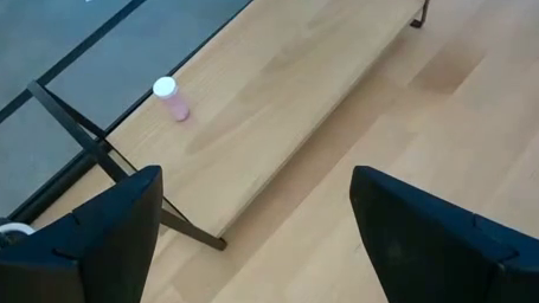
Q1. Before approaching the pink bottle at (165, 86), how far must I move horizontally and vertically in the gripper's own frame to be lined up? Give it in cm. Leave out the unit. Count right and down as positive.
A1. -7.4, 5.6

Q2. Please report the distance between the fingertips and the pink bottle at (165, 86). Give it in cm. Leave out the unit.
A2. 33.9

